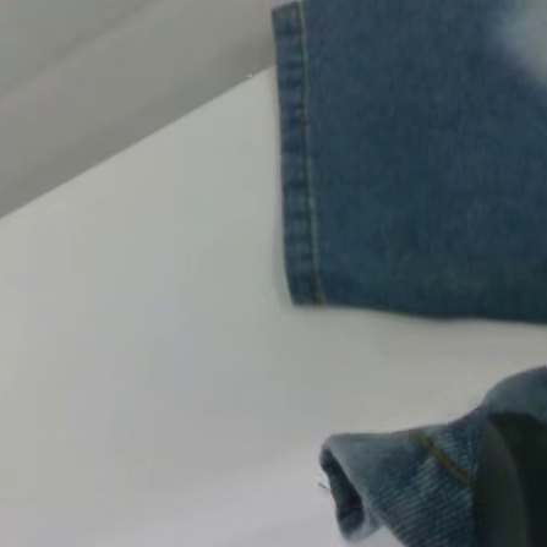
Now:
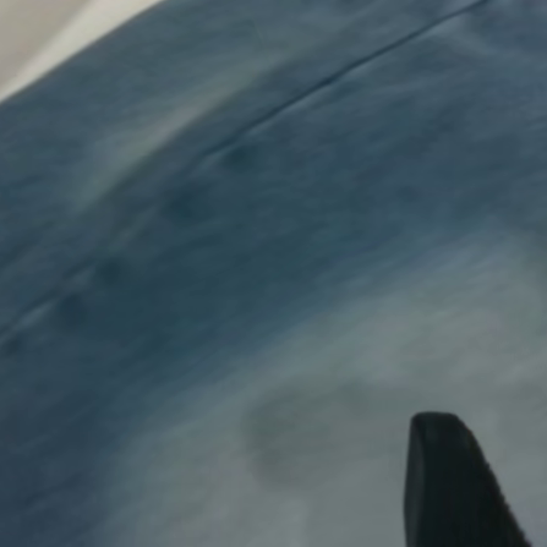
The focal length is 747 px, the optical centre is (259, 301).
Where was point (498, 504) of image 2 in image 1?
on the gripper
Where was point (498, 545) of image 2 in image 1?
on the gripper
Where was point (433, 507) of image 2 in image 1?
on the gripper
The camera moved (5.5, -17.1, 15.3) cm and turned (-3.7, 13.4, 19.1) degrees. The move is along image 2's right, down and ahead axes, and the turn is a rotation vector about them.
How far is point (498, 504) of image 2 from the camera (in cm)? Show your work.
Match in image 1: it moves with the camera, so can't triangulate
Depth: about 9.5 cm
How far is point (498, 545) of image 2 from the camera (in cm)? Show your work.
Match in image 1: it moves with the camera, so can't triangulate
Depth: about 8.6 cm
